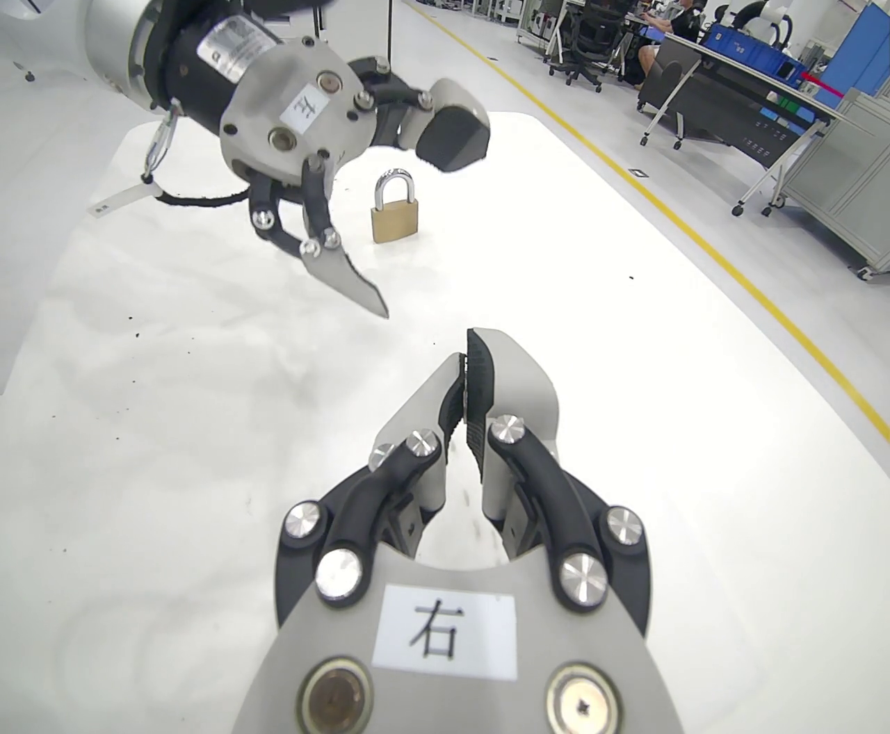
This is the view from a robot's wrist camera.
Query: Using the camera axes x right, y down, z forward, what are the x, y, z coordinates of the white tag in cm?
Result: (-33.4, -15.5, 30.0)
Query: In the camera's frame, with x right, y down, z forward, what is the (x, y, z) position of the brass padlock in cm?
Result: (-4.7, -12.7, 29.0)
